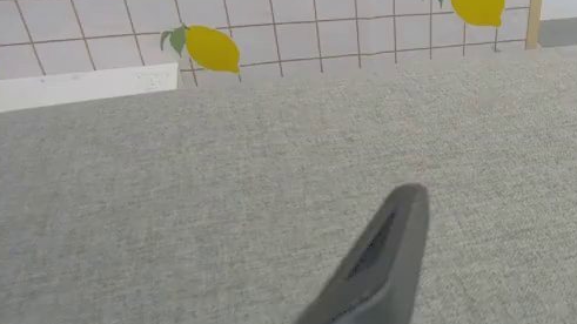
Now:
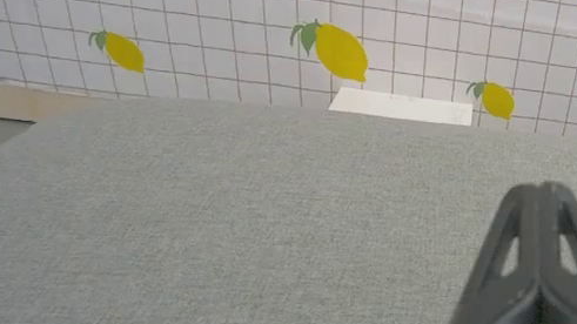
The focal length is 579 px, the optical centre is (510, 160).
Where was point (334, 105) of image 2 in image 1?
out of view
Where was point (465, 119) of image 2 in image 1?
[169, 82]
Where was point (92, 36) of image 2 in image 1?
out of view
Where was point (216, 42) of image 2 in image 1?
out of view
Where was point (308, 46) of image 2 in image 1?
out of view
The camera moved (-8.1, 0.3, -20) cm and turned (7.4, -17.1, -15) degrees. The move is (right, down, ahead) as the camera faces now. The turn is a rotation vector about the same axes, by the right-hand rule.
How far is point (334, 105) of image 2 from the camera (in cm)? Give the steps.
In image 1: out of view, so can't triangulate
Depth by eye: about 93.9 cm
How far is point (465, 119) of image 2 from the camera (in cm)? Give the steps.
In image 1: (169, 82)
Lens distortion: small
Corrected for the turn = (169, 82) rotated by (-7.4, 17.1, 15) degrees = (392, 107)
Disparity in x = 392 - 465 = -73 px
Pixels from centre = 392 - 510 = -118 px
Depth = (focal length * move right - pixels from centre * move ahead) / disparity = (579 * (-8.1) - (-118) * (-20)) / (-73) = (-4689.9 - 2360) / (-73) = -7049.9 / (-73) = 96.6 cm
